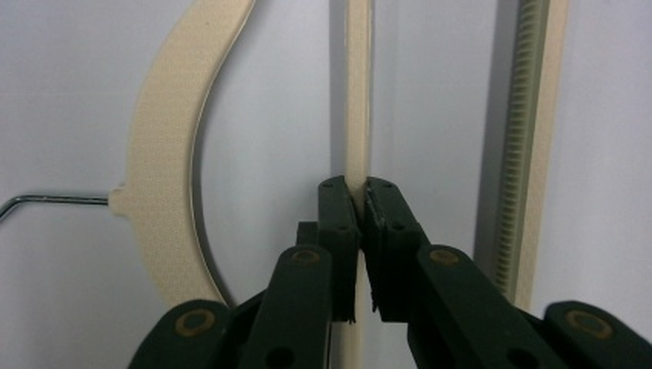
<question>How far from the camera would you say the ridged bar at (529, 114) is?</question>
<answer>9.5 centimeters</answer>
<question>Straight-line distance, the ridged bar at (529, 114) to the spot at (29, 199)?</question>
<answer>14.9 centimeters</answer>
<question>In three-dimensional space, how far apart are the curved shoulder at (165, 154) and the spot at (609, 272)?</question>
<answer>15.6 centimeters</answer>
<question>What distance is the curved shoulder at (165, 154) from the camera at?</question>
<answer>10.0 centimeters</answer>
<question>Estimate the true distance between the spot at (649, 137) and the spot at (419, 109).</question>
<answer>8.0 centimeters</answer>
